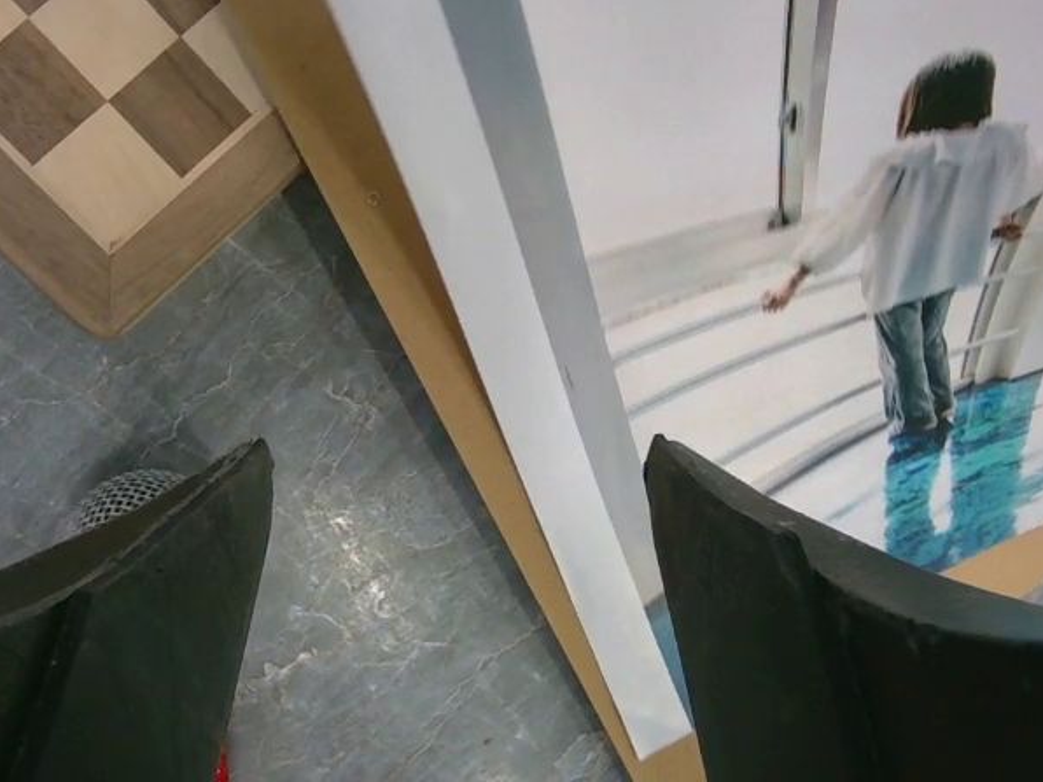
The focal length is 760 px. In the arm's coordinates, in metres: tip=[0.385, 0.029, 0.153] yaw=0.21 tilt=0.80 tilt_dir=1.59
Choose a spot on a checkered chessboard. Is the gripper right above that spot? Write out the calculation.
Checkered chessboard: at (63, 34)
Where the gripper would land: (390, 375)
Offset right in the image ≈ -0.101 m
Offset up in the image ≈ 0.108 m
Image right, in the arm's axes = (cos(yaw), sin(yaw)) = (cos(0.21), sin(0.21)) = (0.978, 0.208)
Image up, in the arm's axes = (-sin(yaw), cos(yaw)) = (-0.208, 0.978)
Move = offset right × image right + offset up × image up = -0.101 × (0.978, 0.208) + 0.108 × (-0.208, 0.978) = (-0.121, 0.085) m
Target = tip + move = (0.385, 0.029) + (-0.121, 0.085) = (0.264, 0.114) m
Distance to move = √((-0.121)² + 0.085²) = 0.148 m
Lined up (within 0.02 m)? 0.148 ≥ 0.02, so no
